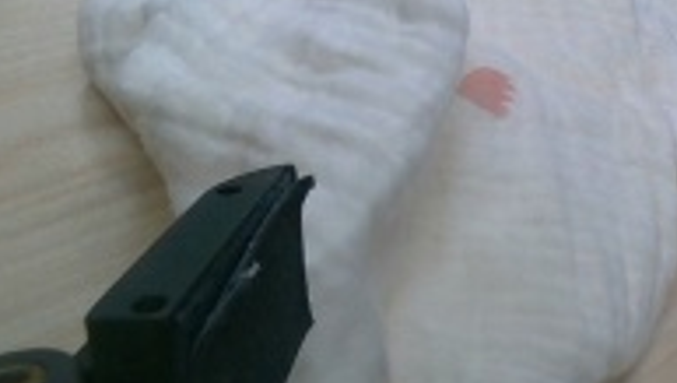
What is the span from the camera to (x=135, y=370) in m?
0.069

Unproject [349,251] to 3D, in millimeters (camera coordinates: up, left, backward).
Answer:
(-8, -2, -107)

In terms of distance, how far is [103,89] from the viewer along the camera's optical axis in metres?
0.172

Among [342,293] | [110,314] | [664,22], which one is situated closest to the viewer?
[110,314]

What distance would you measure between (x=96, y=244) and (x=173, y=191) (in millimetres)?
35

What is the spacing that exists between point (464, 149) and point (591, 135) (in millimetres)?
36

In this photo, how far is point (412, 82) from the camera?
0.432 feet

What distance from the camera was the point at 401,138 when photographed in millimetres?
123

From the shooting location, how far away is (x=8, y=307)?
151 mm

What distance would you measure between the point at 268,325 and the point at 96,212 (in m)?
0.091

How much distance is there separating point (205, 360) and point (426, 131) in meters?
0.067

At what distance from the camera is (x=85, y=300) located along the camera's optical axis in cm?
15.3

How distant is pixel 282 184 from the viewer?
0.096m

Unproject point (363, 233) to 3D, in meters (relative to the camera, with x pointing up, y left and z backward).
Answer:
(-0.006, -0.004, -0.111)

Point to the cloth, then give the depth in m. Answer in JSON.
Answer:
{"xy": [440, 180], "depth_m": 0.158}

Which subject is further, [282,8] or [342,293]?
[282,8]

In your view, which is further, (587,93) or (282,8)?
(587,93)

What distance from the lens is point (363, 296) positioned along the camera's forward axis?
0.107 m
